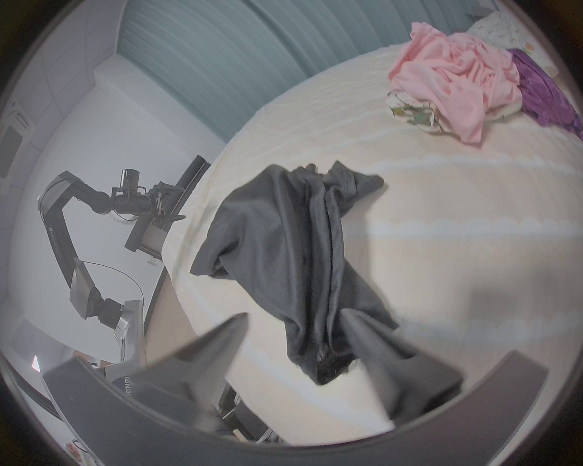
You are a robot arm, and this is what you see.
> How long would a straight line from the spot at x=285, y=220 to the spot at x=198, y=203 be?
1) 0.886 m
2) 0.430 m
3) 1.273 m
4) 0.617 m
4
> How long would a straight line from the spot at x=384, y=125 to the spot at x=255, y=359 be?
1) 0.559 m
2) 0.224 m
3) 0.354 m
3
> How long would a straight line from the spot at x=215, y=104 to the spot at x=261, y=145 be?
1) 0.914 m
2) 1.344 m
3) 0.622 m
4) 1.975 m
4
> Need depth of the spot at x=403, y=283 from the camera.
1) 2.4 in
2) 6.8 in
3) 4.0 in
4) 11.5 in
3
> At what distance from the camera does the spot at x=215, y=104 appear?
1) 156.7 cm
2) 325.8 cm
1
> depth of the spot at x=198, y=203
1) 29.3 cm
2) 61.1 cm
2
